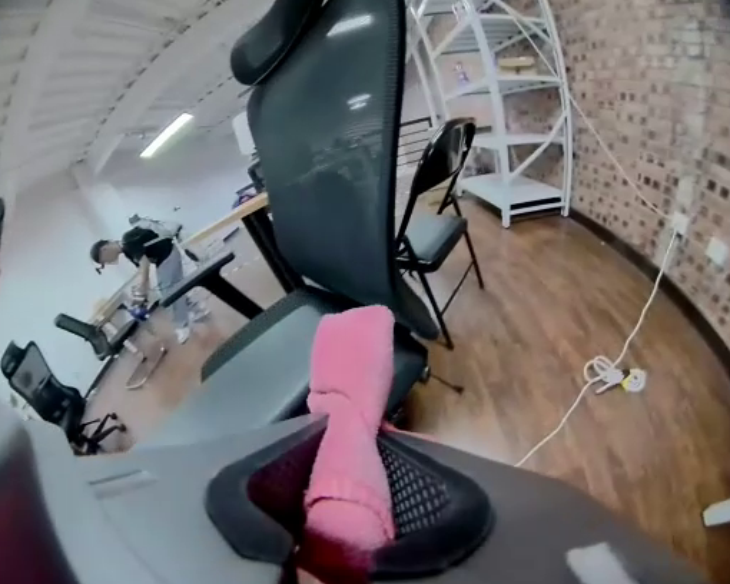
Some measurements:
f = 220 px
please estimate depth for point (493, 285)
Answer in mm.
1040 mm.
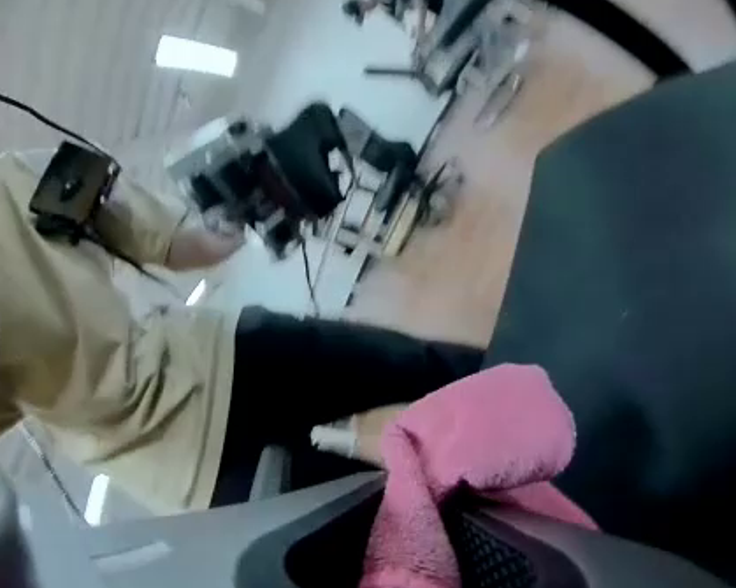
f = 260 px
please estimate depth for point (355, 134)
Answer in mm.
1984 mm.
